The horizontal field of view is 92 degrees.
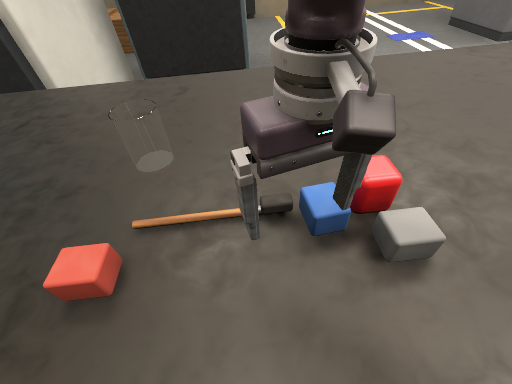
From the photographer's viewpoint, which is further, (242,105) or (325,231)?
(325,231)

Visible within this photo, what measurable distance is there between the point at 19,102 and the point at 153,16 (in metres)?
1.918

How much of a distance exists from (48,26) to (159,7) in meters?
0.979

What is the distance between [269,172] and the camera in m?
0.205

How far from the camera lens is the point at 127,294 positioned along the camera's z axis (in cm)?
38.2

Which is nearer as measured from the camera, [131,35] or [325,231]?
[325,231]

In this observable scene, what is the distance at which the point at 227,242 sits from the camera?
438 mm

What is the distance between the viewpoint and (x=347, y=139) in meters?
0.119

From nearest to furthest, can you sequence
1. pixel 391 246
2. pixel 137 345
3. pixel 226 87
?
pixel 137 345
pixel 391 246
pixel 226 87

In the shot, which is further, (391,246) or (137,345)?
(391,246)

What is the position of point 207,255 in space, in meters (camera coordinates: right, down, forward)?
(-0.082, 0.107, 0.422)

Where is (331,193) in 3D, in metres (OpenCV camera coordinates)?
(0.130, 0.003, 0.430)

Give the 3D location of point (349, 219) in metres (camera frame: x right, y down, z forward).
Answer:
(0.171, 0.050, 0.456)

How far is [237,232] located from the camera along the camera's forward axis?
1.482ft

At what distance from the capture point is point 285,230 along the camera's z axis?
0.448 metres

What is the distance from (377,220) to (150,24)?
284.1cm

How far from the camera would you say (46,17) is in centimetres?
169.3

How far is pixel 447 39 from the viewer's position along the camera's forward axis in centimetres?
378.5

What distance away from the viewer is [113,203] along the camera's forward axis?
525 millimetres

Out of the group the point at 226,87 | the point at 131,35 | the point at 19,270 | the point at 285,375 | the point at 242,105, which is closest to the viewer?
the point at 242,105

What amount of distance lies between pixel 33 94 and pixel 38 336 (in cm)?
104.5

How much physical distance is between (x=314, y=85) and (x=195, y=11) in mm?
2790

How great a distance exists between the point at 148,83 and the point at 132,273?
846 millimetres
